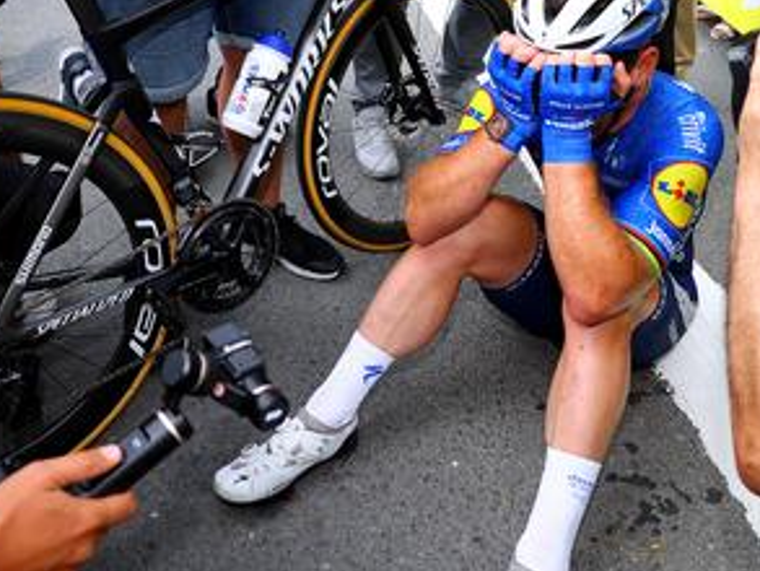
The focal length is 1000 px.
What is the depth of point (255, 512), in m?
1.479
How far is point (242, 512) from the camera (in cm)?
147.9
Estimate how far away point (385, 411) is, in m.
1.645
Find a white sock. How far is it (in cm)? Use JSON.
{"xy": [556, 515], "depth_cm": 128.8}
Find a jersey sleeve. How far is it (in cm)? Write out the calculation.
Position in the image: (673, 182)
Endpoints: (647, 247), (704, 102)
Span in the image = sqrt((704 - 647)**2 + (247 - 102)**2) = 156 px
Actual span ~ 20.8 cm
Depth = focal length * actual span / span in the image = 1000 * 20.8 / 156 = 133.3 cm
